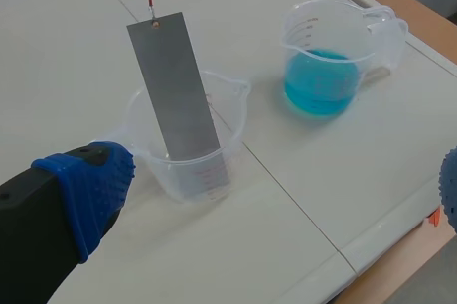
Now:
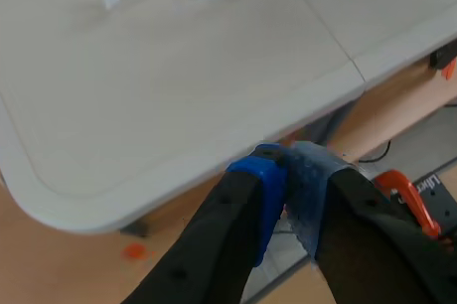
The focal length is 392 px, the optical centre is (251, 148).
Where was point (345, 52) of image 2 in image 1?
[331, 243]
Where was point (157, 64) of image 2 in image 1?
[148, 276]
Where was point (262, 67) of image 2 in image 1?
[253, 268]
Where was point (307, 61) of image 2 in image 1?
[296, 257]
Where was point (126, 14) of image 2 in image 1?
[118, 225]
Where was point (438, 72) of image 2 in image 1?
[425, 219]
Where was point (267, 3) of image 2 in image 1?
[252, 201]
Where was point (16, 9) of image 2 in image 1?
hidden
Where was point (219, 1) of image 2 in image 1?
[206, 203]
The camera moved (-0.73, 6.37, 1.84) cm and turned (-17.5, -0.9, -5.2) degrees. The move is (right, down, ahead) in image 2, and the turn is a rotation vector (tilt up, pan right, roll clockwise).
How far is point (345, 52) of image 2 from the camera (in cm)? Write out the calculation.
Match in image 1: (331, 243)
Lens distortion: small
With the camera's turn undone = (331, 243) rotated by (17.5, 0.9, 5.2) degrees = (332, 129)
Shift in y = 129 - 52 = 77 px
Pixels from centre = 129 - 148 = -19 px
Depth = (focal length · move down - pixels from centre · move ahead) / shift = (392 · 6.37 - (-19) · 1.84) / 77 = (2497.04 - (-34.96)) / 77 = 2532 / 77 = 32.9 cm
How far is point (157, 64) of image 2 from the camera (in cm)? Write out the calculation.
Match in image 1: (148, 276)
Lens distortion: small
With the camera's turn undone = (148, 276) rotated by (17.5, 0.9, 5.2) degrees = (154, 143)
Shift in y = 143 - 64 = 79 px
Pixels from centre = 143 - 148 = -5 px
Depth = (focal length · move down - pixels from centre · move ahead) / shift = (392 · 6.37 - (-5) · 1.84) / 79 = (2497.04 - (-9.2)) / 79 = 2506.24 / 79 = 31.7 cm
